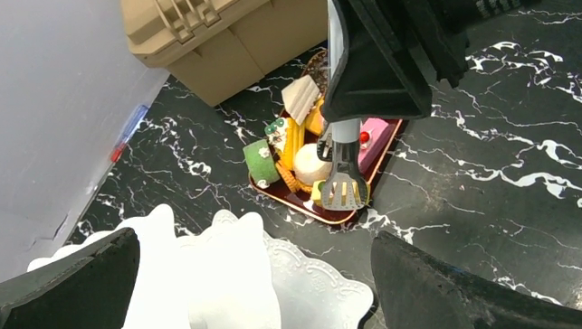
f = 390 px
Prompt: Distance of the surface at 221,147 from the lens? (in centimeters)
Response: 62.5

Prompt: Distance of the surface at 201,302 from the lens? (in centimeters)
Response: 38.6

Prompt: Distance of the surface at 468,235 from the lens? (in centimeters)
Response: 45.6

